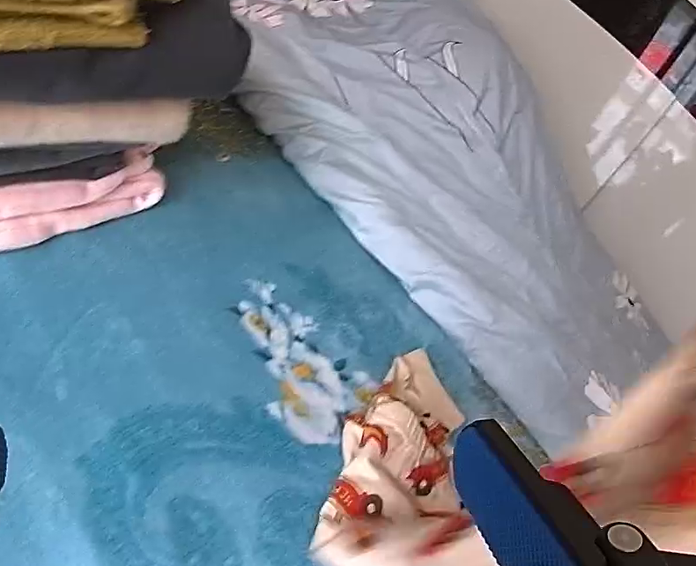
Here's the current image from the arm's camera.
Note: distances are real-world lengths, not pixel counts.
the spot at (x=548, y=67) to the spot at (x=218, y=468) straight line = 1828 mm.
the spot at (x=595, y=126) to the spot at (x=55, y=385) straight line = 1875 mm.
the spot at (x=370, y=3) to the spot at (x=117, y=554) straight line = 1182 mm.
the spot at (x=595, y=126) z distance from camera = 1736 mm.
the spot at (x=218, y=468) distance from lens = 400 mm.
deeper of the spot at (x=55, y=385) and the spot at (x=117, y=554) = The spot at (x=55, y=385).
closest to lens, the spot at (x=372, y=495) or the spot at (x=370, y=3) = The spot at (x=372, y=495).
